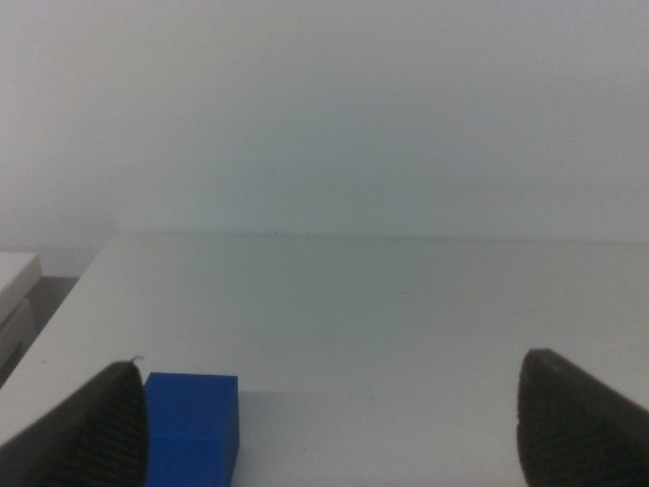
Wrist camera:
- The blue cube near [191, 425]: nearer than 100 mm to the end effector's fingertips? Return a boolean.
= false
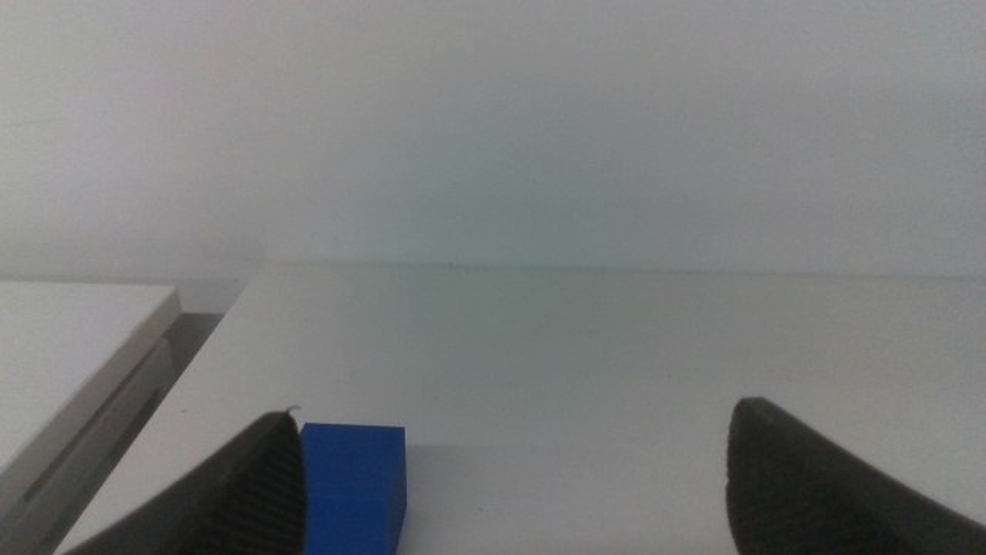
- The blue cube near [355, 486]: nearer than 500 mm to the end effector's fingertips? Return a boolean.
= true
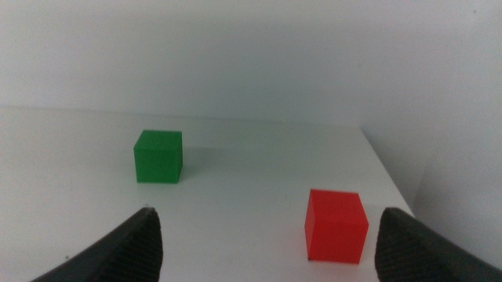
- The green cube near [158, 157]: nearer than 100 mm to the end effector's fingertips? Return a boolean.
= false
